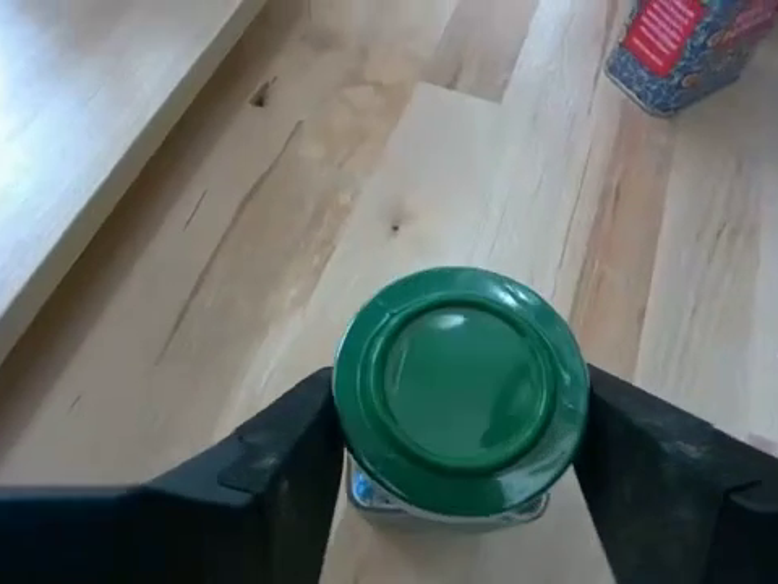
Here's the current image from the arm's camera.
how wide is the green lid seen at (x=461, y=383), more than 90 millimetres?
[A] No
[B] Yes
[A] No
How far from the camera would you say the green lid seen at (x=461, y=383) is?
[A] 46 millimetres
[B] 24 millimetres
[C] 88 millimetres
[D] 168 millimetres
[C] 88 millimetres
